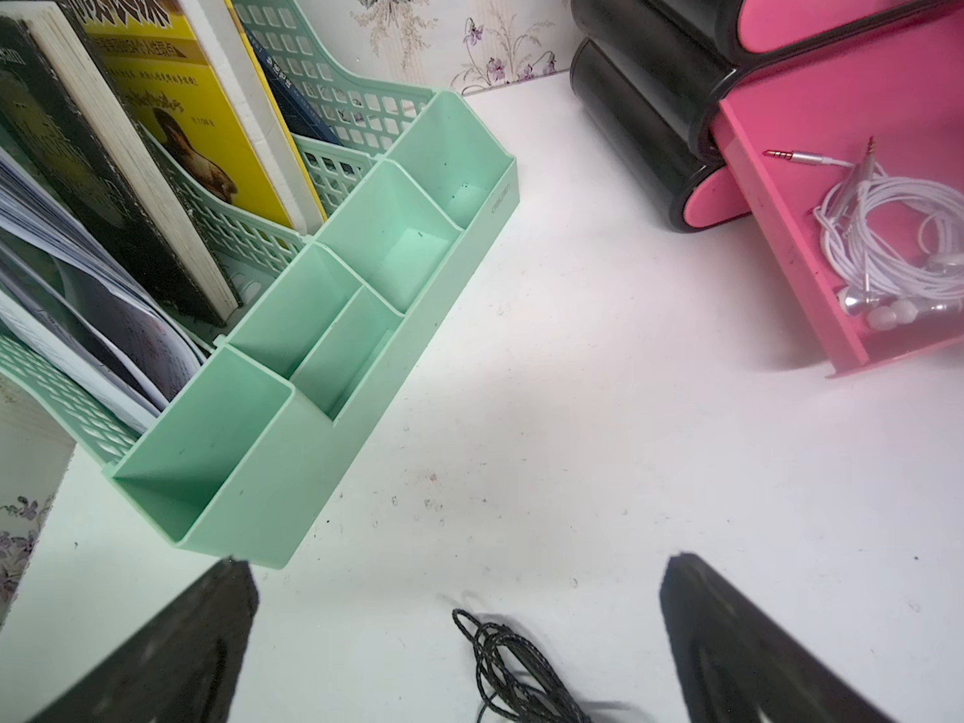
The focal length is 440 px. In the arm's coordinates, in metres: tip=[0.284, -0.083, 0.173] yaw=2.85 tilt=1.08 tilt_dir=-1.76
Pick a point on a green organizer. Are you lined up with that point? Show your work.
Green organizer: pixel (442, 172)
Spot straight below the gripper: (514, 619)
Error right in the image ~ -0.037 m
Error up in the image ~ 0.308 m
Image right, in the arm's axes = (cos(yaw), sin(yaw)) = (cos(2.85), sin(2.85)) = (-0.958, 0.287)
Image up, in the arm's axes = (-sin(yaw), cos(yaw)) = (-0.287, -0.958)
Move = error right * image right + error up * image up = -0.037 * (-0.958, 0.287) + 0.308 * (-0.287, -0.958) = (-0.053, -0.306) m
New position = tip + move = (0.284, -0.083) + (-0.053, -0.306) = (0.231, -0.389) m
Distance to move = sqrt((-0.053)**2 + (-0.306)**2) = 0.311 m
Lined up (within 0.02 m)? 0.311 >= 0.02, so no
